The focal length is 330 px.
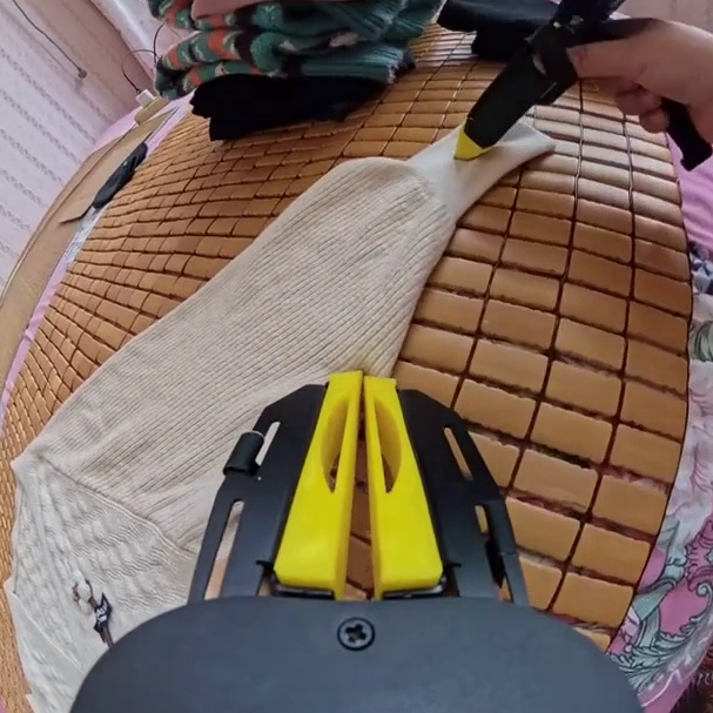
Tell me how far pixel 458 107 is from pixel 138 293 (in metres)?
0.362

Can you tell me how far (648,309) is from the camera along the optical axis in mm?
131

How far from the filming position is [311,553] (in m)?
0.062

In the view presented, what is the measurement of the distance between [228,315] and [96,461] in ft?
0.608

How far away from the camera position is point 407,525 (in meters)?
0.068

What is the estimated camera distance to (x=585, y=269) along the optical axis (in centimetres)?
15.1

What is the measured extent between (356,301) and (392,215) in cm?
6.5

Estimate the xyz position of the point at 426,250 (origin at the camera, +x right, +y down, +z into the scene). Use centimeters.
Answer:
(4.0, -6.2, 18.4)

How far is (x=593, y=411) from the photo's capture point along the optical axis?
12.6 cm

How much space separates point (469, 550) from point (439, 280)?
14.7cm

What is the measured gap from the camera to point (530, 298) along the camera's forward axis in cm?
15.6

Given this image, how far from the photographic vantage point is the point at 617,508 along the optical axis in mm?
106

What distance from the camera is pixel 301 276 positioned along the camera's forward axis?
0.215 meters

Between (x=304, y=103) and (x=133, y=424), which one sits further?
(x=304, y=103)

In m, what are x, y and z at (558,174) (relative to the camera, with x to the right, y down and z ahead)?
(0.135, -0.126, 0.180)

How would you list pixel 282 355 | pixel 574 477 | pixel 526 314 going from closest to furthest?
pixel 574 477
pixel 526 314
pixel 282 355

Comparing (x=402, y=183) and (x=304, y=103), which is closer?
(x=402, y=183)

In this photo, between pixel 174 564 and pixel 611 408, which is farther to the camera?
pixel 174 564

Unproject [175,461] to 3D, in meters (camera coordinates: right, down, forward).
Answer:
(-0.125, 0.070, 0.200)

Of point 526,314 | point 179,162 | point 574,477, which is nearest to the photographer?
point 574,477

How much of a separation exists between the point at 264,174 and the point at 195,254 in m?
0.104

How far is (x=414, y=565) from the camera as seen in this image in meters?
0.060
